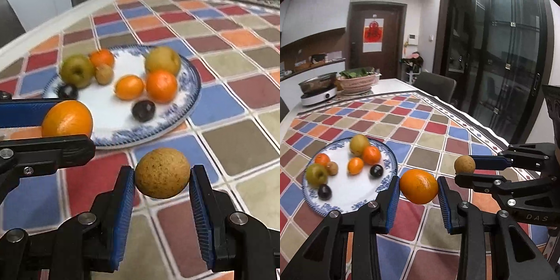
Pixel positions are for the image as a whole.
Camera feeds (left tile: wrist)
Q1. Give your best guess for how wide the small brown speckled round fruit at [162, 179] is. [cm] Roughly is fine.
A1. 3 cm

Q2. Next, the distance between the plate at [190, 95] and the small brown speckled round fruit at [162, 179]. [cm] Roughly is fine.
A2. It's about 19 cm.

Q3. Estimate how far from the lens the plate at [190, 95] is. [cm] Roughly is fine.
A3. Depth: 29 cm.

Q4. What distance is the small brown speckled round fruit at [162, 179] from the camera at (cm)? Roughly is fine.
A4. Somewhere near 11 cm.

